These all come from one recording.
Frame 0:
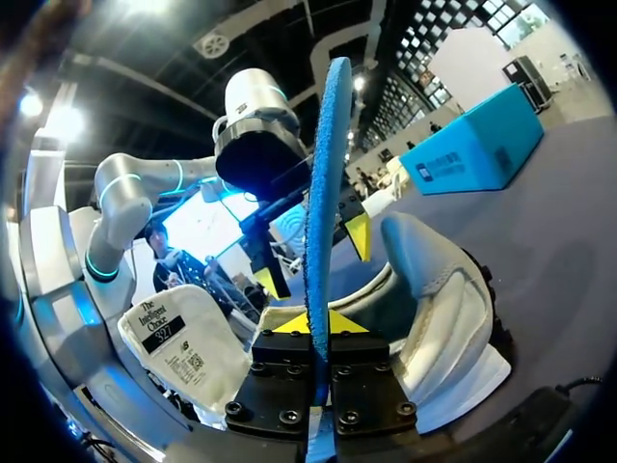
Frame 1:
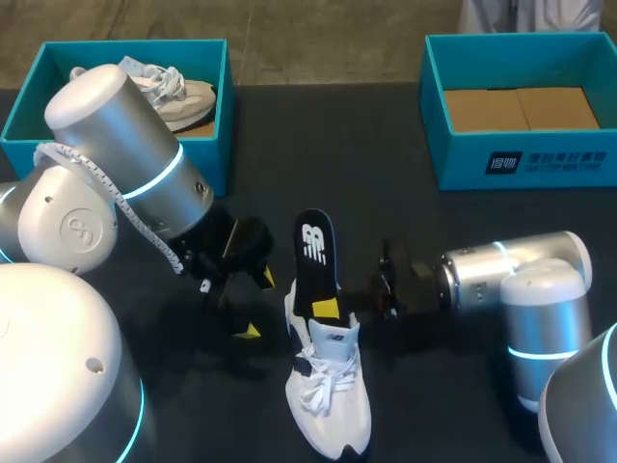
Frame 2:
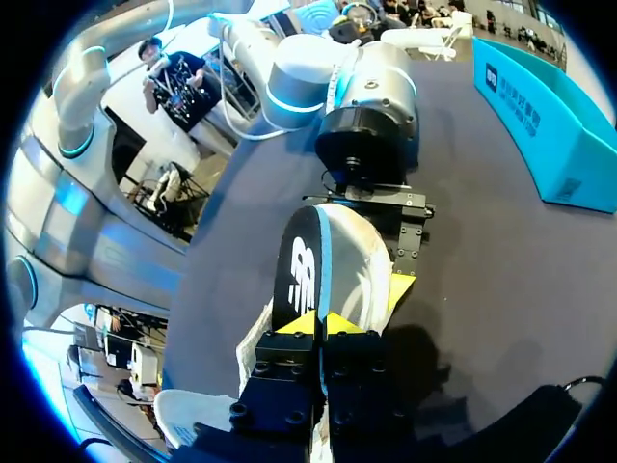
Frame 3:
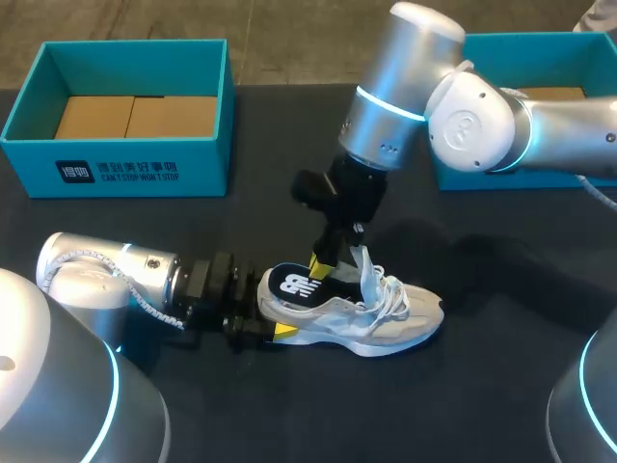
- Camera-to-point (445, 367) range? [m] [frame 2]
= 0.14
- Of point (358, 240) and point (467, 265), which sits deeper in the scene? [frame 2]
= point (467, 265)
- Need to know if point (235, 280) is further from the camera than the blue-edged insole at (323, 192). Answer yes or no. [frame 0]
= yes
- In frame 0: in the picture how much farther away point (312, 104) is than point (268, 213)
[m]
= 5.68
